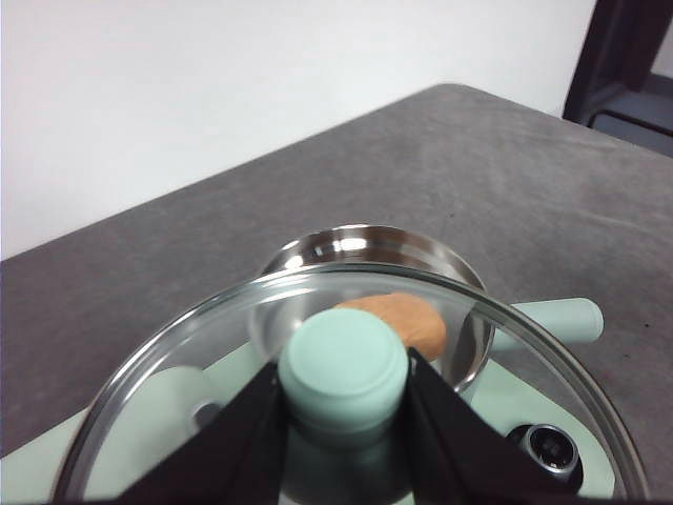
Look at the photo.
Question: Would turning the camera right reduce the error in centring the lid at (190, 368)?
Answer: No.

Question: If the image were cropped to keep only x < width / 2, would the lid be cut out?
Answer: No.

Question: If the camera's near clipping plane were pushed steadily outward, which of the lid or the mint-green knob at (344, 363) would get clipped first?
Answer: The mint-green knob.

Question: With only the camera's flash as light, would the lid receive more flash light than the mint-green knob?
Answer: No.

